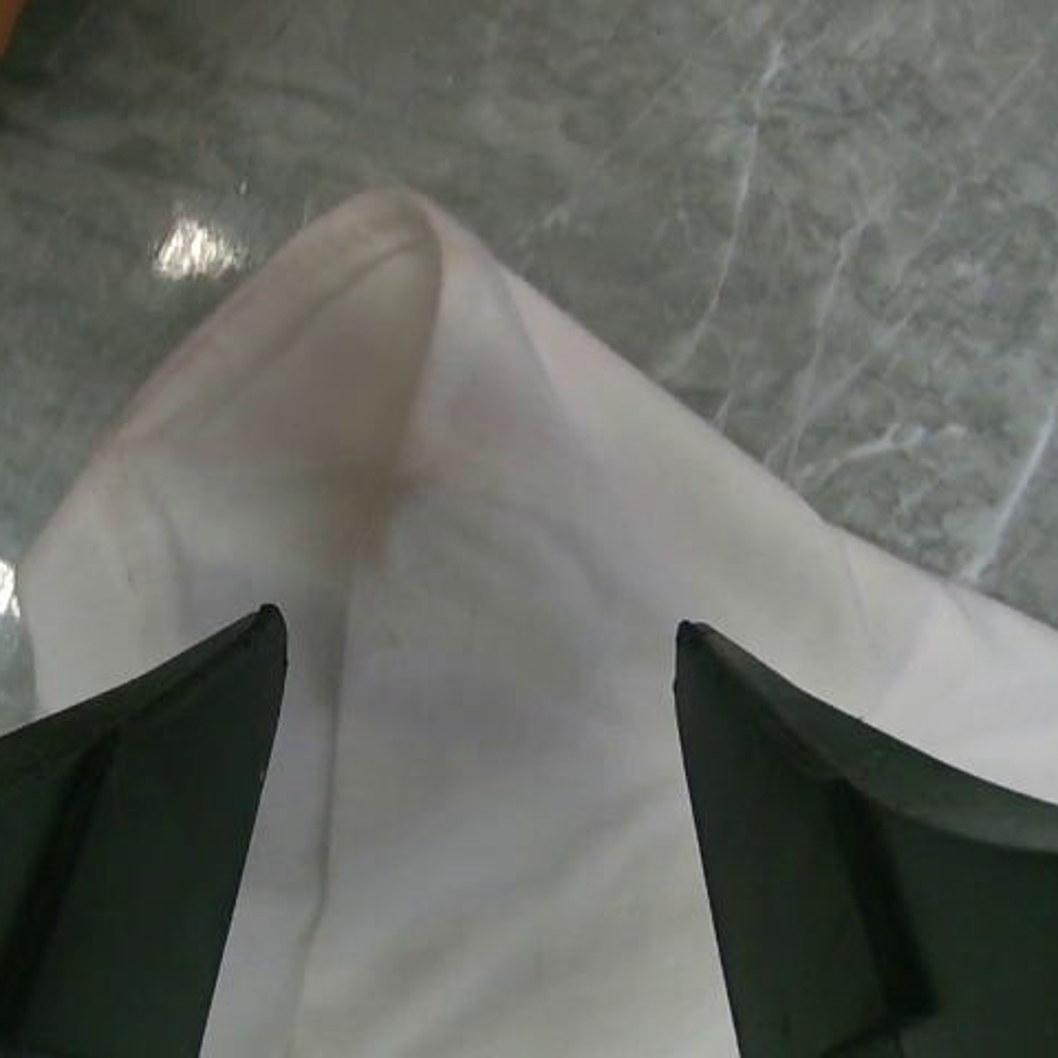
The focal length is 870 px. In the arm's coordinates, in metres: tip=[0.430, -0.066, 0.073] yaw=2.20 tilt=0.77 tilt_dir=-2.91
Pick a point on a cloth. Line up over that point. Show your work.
Cloth: pixel (391, 450)
Where the gripper would land: (402, 565)
Gap right in the picture ≈ -0.002 m
Gap up in the picture ≈ 0.028 m
Picture right, in the arm's axes = (cos(yaw), sin(yaw)) = (cos(2.20), sin(2.20)) = (-0.589, 0.808)
Picture up, in the arm's axes = (-sin(yaw), cos(yaw)) = (-0.808, -0.589)
Move = gap right * picture right + gap up * picture up = -0.002 * (-0.589, 0.808) + 0.028 * (-0.808, -0.589) = (-0.021, -0.018) m
New position = tip + move = (0.430, -0.066) + (-0.021, -0.018) = (0.409, -0.084) m
Distance to move = sqrt((-0.021)^2 + (-0.018)^2) = 0.028 m
Already lined up (within 0.02 m)? 0.028 >= 0.02, so no
